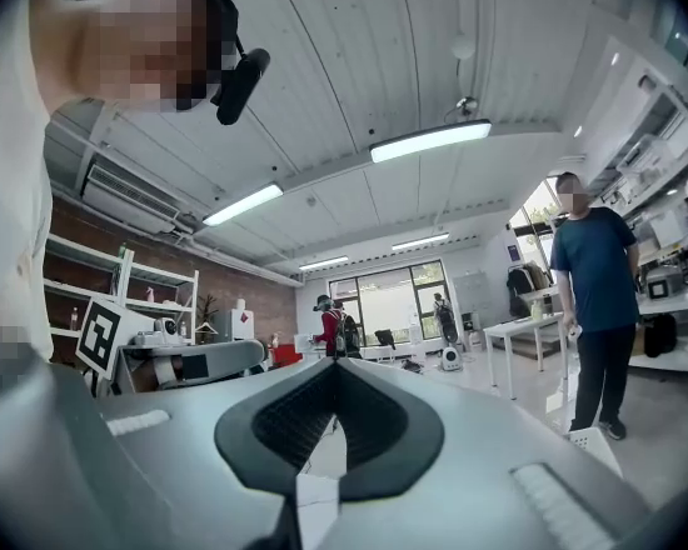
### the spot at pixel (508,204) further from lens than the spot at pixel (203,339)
yes

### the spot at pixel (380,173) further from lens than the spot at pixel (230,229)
no

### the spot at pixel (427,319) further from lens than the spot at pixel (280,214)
yes

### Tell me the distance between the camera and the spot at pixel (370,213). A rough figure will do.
3.1 m

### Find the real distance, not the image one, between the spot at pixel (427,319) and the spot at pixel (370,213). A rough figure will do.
3.4 m

